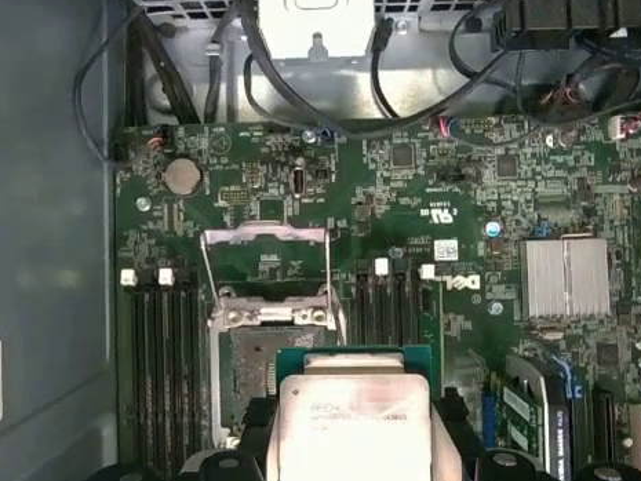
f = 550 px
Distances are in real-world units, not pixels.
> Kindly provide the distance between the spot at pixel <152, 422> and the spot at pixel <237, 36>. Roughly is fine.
about 23 centimetres
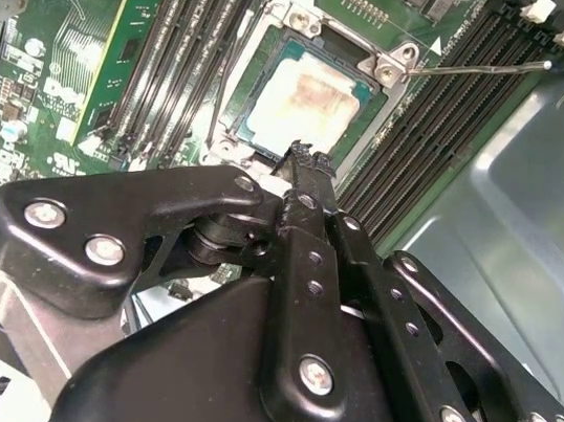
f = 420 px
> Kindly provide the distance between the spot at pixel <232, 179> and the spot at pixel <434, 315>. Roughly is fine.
about 6 centimetres
